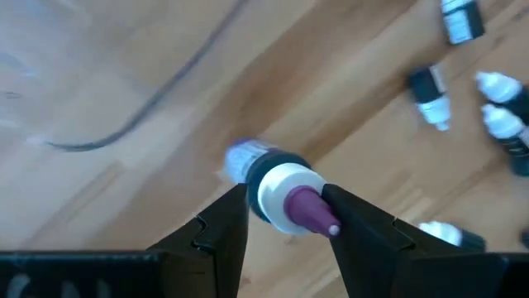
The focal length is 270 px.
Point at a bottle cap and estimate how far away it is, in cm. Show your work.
Position in the image: (500, 87)
Opposite edges: (492, 100), (502, 74)
Span in pixels = sqrt((502 - 492)**2 + (100 - 74)**2) = 28 px
Actual span ~ 1.8 cm
Depth = focal length * actual span / span in pixels = 270 * 1.8 / 28 = 17.4 cm
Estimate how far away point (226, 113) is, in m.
0.19
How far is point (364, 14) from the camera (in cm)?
17.7
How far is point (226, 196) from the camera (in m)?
0.09
